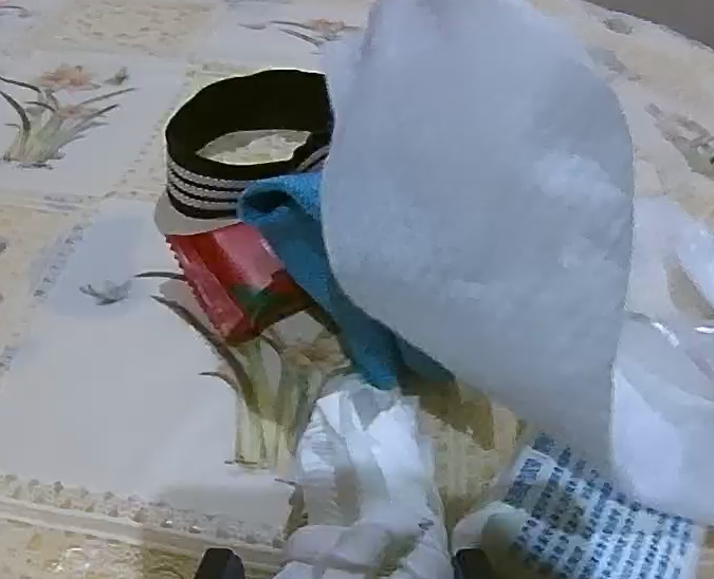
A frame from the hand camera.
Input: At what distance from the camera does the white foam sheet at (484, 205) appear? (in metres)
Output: About 0.116 metres from the camera.
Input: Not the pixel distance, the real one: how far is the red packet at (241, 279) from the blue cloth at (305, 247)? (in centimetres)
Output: About 2.7 centimetres, straight-line.
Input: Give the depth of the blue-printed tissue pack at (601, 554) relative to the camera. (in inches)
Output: Approximately 4.6 inches.
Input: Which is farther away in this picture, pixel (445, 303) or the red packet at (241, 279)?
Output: The red packet at (241, 279) is more distant.
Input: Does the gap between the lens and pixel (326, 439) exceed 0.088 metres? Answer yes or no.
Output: yes
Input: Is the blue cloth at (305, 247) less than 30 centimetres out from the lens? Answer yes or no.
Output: yes
